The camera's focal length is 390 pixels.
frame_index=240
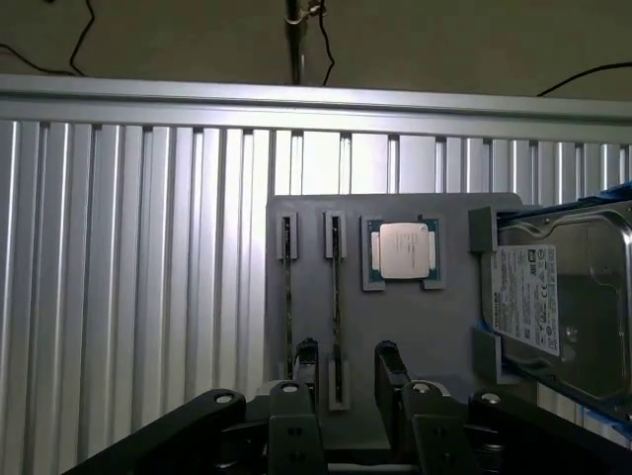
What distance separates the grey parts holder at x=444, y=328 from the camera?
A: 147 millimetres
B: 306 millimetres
B

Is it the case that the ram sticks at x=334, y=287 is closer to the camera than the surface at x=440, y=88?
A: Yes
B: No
A

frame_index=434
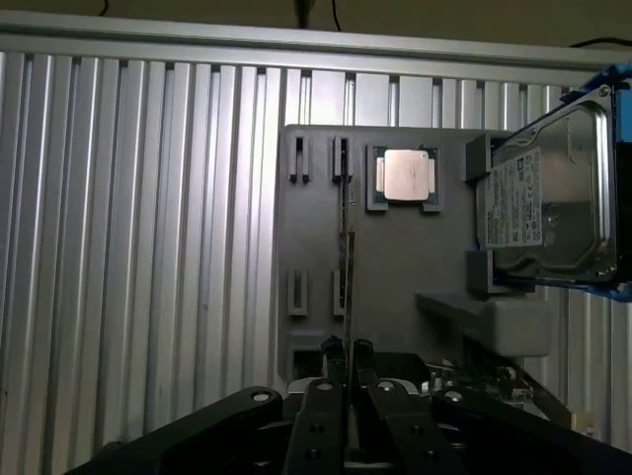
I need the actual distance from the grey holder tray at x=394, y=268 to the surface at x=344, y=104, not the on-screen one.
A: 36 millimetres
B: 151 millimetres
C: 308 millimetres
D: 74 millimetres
B

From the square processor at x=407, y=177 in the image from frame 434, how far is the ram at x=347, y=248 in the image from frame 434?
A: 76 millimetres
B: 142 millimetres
A

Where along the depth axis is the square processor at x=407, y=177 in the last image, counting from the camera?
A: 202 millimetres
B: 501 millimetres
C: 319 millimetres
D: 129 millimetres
C

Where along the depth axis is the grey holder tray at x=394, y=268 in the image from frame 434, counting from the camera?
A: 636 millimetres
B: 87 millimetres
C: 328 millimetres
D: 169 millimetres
C

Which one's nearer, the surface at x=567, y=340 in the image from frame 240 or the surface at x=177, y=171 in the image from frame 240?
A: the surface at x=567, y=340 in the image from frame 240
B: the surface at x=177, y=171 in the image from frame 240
A

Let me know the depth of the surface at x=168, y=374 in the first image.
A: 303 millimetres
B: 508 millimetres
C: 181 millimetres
A

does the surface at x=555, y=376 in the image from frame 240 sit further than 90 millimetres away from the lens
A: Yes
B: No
A

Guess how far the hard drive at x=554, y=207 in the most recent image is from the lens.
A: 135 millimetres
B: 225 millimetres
B

